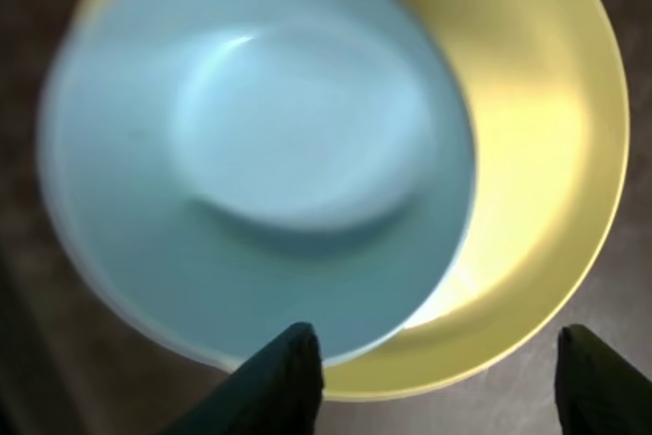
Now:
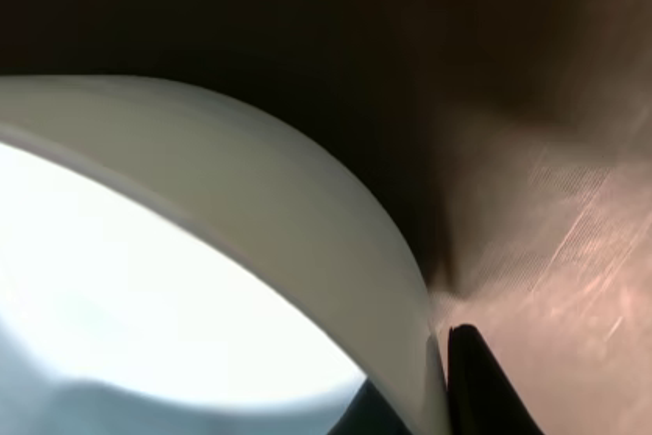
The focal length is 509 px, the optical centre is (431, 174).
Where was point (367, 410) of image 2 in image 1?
on the gripper
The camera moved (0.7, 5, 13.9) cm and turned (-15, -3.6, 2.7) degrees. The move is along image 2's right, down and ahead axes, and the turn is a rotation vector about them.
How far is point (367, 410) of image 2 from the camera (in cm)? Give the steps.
Match in image 1: it moves with the camera, so can't triangulate
Estimated depth ≈ 6.2 cm
